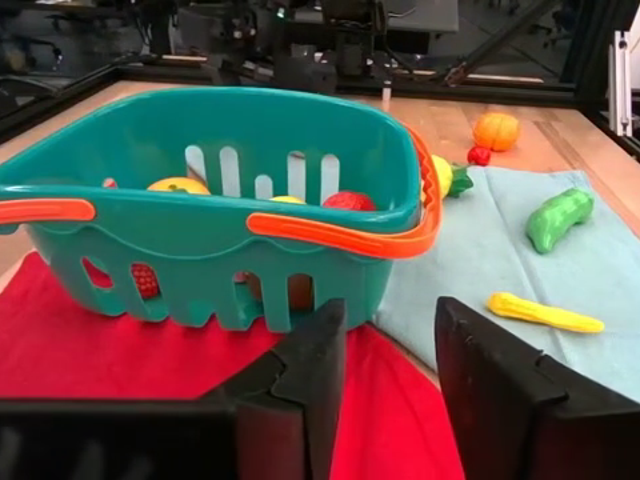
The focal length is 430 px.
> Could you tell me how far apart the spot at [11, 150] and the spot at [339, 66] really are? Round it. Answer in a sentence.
The segment joining the spot at [11, 150] and the spot at [339, 66] has a length of 43 centimetres.
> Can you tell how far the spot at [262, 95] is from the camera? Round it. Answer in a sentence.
Seen from the camera, the spot at [262, 95] lies at a depth of 32 centimetres.
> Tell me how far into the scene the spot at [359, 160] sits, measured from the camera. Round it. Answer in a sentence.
In this image, the depth of the spot at [359, 160] is roughly 32 centimetres.
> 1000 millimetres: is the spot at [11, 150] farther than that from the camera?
Nope.
